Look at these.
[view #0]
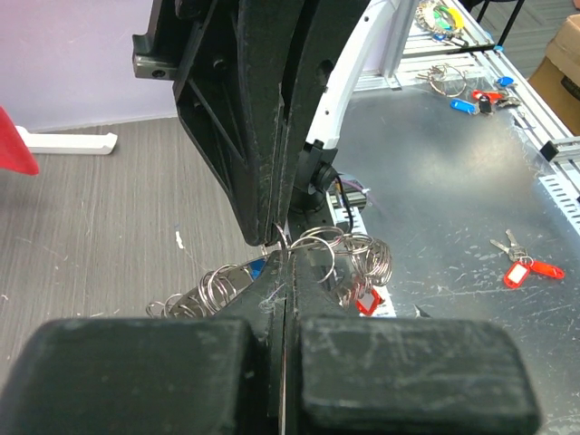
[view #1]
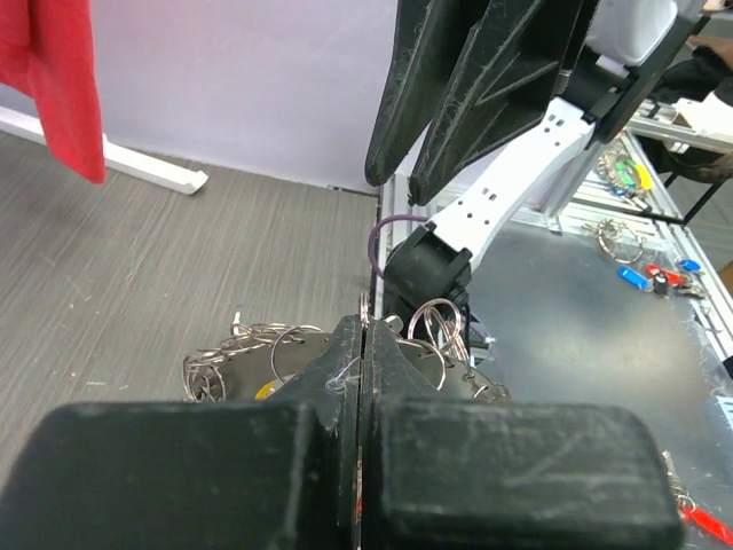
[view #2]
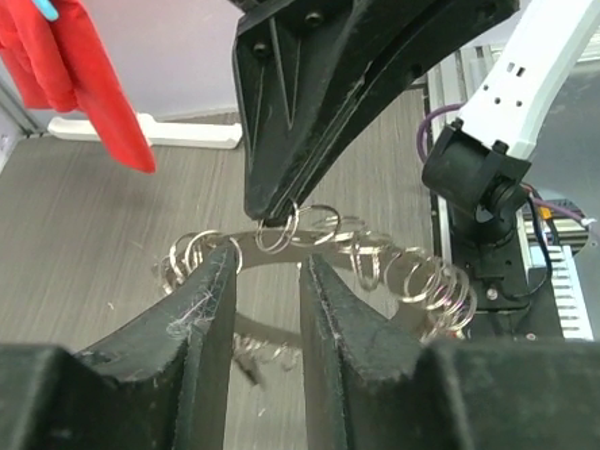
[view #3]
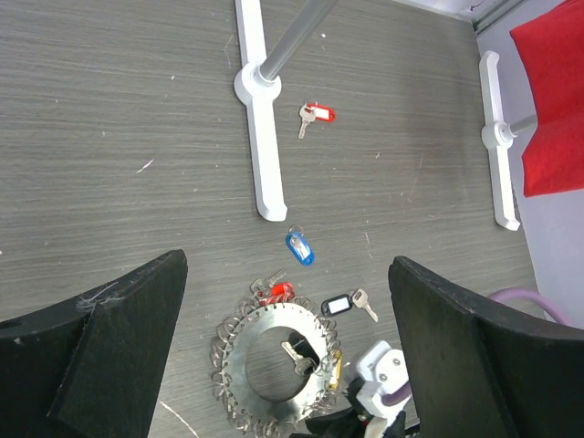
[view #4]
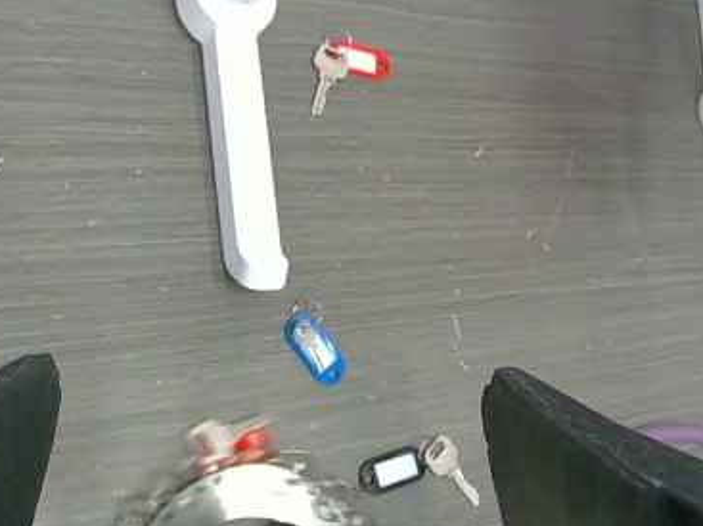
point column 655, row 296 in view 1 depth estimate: 27.3 inches
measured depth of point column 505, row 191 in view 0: 23.8 inches
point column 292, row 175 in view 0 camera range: 6.0 inches
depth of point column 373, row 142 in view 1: 6.0 inches
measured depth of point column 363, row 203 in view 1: 27.9 inches
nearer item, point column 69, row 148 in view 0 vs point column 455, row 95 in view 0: point column 69, row 148 in view 0
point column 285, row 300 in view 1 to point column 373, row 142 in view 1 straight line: 16.5 inches
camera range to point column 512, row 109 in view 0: 28.2 inches
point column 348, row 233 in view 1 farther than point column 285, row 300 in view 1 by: 4.0 inches
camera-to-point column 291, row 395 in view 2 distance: 21.3 inches
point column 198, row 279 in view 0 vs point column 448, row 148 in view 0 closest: point column 198, row 279 in view 0
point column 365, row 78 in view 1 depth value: 25.3 inches
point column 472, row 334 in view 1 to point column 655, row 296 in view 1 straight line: 13.5 inches
